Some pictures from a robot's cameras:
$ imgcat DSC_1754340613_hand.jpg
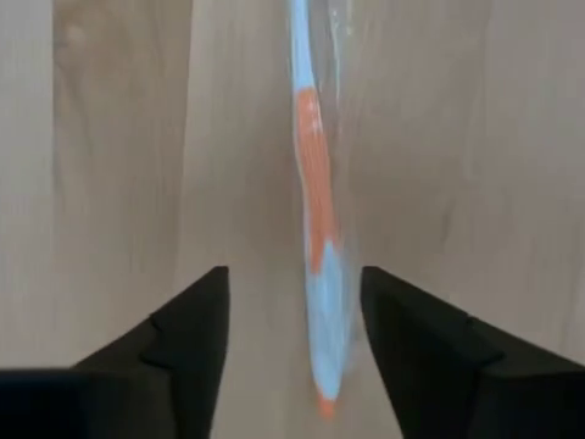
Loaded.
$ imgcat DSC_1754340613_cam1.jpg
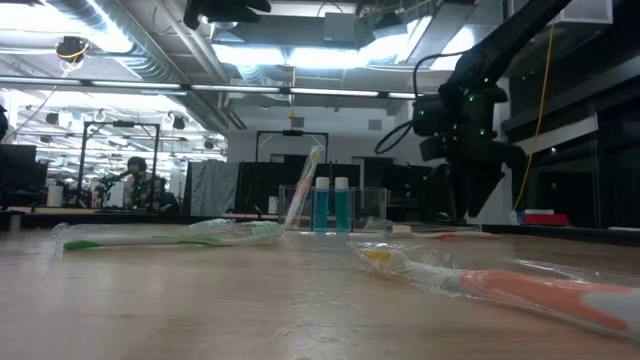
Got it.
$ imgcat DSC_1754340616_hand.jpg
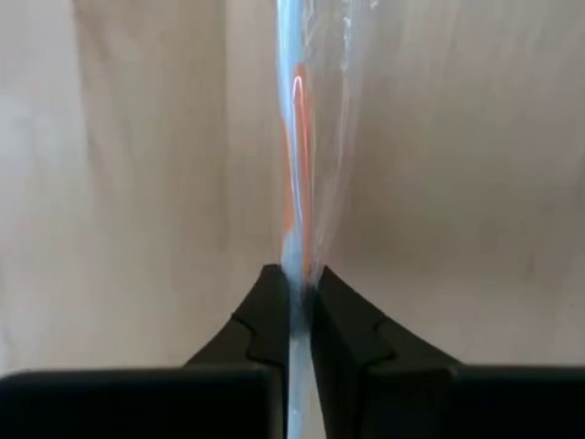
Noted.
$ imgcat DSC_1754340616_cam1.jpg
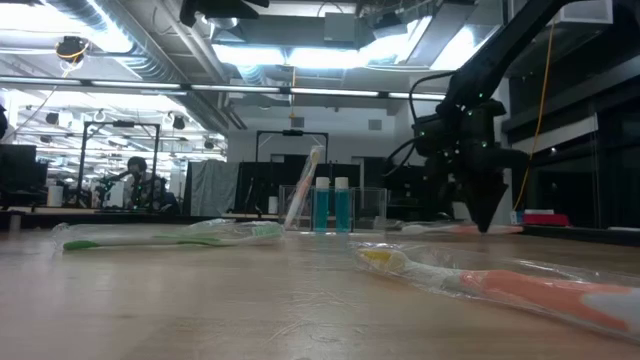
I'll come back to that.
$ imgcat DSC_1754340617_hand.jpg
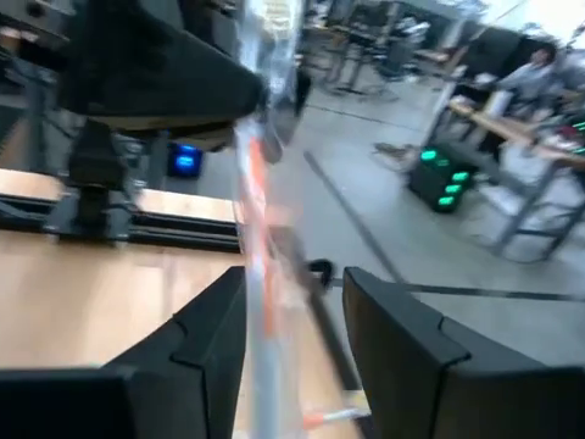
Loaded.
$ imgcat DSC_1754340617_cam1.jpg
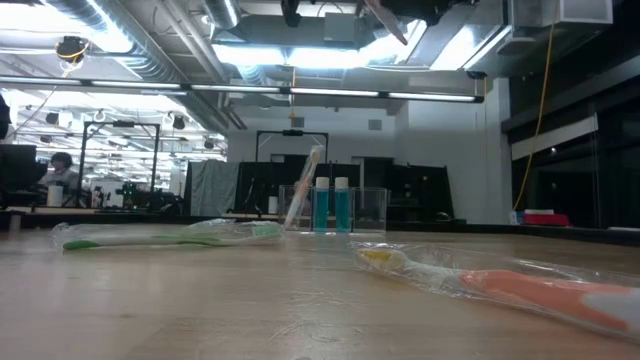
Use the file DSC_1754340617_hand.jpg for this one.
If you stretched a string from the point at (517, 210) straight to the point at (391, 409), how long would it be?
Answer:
The distance separating the point at (517, 210) and the point at (391, 409) is roughly 348.1 centimeters.
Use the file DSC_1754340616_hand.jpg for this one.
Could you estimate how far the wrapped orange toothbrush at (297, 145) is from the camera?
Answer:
From the look of it, the wrapped orange toothbrush at (297, 145) is 11.3 centimeters from the camera.
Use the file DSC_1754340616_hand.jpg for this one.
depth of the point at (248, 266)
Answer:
The point at (248, 266) sits 12.5 centimeters from the camera.
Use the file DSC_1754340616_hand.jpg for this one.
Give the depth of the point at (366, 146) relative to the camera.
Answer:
From the lens, the point at (366, 146) is about 11.0 centimeters away.
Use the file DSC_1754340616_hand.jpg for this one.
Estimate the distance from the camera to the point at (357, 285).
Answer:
The point at (357, 285) is at a depth of 12.1 centimeters.
